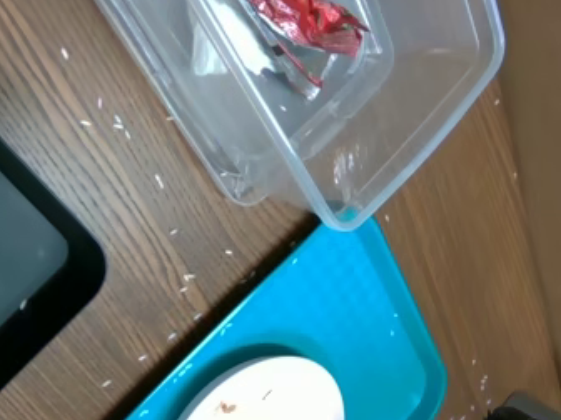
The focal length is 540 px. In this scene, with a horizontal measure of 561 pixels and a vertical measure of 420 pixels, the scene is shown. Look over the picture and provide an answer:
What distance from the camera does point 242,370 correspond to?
41.5cm

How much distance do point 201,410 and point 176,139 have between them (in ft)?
0.667

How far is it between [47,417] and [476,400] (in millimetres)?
531

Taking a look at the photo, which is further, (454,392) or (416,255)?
(454,392)

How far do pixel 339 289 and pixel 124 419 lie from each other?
0.700 ft

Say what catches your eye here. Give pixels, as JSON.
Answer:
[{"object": "clear bin", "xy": [419, 84]}]

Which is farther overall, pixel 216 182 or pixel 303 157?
pixel 303 157

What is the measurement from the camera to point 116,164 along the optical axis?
337mm

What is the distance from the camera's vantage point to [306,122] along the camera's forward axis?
1.378 feet

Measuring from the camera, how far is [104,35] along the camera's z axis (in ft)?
1.041

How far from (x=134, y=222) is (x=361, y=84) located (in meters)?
0.215

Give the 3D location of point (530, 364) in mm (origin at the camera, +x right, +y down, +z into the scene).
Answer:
(330, 206, 749)

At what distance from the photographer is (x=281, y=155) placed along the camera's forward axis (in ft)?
0.952

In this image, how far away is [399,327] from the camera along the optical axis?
1.805ft

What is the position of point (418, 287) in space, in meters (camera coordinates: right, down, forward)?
(0.137, 0.079, 0.562)

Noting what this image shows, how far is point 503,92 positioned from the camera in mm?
582

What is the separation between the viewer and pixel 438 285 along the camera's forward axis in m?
0.582

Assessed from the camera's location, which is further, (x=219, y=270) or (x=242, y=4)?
(x=219, y=270)
